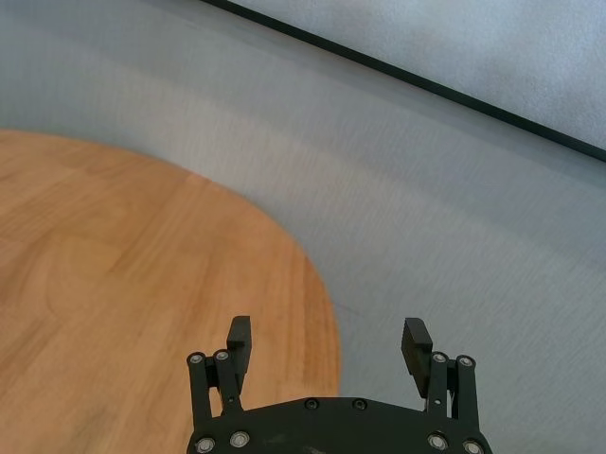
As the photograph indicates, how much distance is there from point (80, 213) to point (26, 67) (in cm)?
37.3

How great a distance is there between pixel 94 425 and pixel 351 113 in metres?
0.434

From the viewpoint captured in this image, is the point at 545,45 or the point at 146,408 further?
the point at 545,45

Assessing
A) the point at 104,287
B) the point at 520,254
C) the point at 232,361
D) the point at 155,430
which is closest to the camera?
the point at 232,361

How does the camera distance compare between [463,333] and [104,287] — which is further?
[463,333]

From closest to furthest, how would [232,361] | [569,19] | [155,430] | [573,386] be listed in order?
[232,361], [155,430], [569,19], [573,386]

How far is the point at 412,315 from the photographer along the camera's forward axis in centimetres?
60.4

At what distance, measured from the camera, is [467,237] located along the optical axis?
527 millimetres

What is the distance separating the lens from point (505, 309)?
557mm

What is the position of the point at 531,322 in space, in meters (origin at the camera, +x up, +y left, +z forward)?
(-0.139, -0.341, 0.552)

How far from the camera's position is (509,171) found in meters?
0.475

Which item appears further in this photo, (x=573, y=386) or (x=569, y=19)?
(x=573, y=386)

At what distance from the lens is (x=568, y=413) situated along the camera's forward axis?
60.0 centimetres

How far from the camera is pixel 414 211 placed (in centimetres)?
53.3

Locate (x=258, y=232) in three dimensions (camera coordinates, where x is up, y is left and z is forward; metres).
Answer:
(-0.004, 0.060, 0.510)

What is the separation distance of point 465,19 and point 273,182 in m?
0.322

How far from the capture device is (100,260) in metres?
0.363

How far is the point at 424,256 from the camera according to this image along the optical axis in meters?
0.557

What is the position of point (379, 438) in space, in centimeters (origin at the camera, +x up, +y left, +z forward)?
(-5.7, -2.1, 10.1)

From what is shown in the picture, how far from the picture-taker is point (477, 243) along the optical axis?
527 millimetres

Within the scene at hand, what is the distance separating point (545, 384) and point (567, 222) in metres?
0.282

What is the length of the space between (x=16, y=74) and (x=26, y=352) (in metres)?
0.571

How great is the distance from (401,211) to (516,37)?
0.246 m
